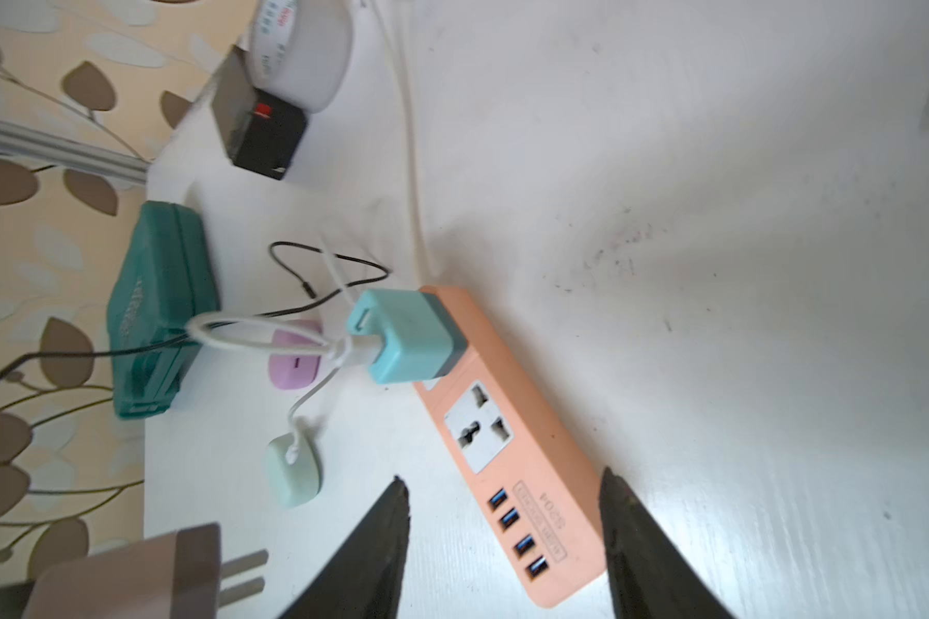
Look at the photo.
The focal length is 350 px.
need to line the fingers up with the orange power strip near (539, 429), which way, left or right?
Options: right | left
right
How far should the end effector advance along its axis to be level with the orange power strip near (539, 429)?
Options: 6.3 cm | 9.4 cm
6.3 cm
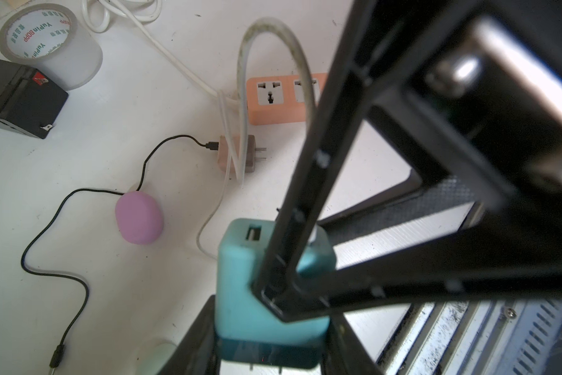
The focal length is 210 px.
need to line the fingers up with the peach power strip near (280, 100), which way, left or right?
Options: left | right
right
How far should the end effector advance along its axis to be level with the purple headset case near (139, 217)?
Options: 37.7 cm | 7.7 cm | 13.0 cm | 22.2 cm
13.0 cm
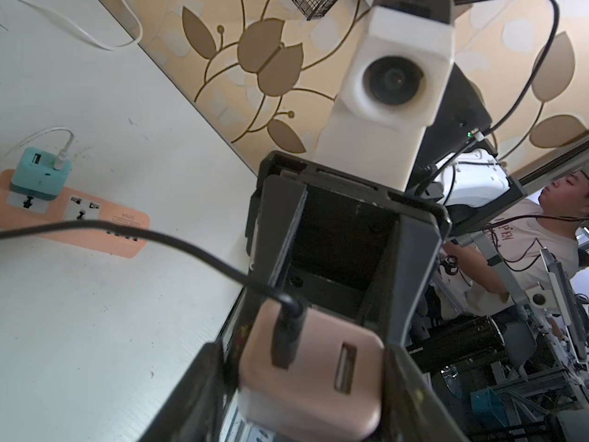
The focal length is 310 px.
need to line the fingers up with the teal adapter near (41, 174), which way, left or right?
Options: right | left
left
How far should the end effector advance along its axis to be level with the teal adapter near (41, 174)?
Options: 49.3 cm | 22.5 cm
22.5 cm
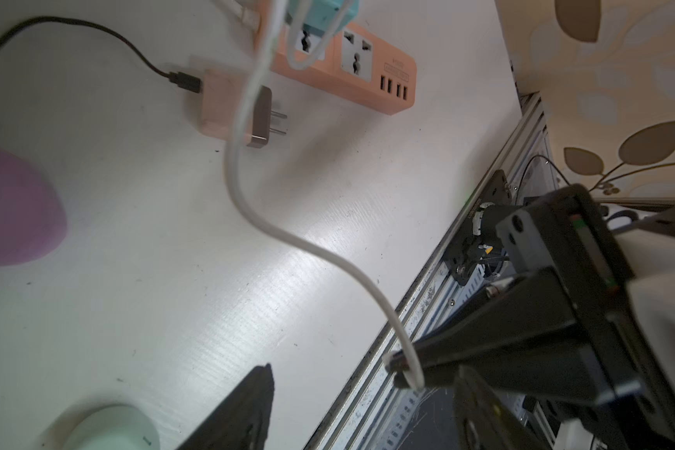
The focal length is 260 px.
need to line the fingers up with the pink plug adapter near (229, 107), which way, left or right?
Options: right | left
left
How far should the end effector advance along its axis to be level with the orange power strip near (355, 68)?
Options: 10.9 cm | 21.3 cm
21.3 cm
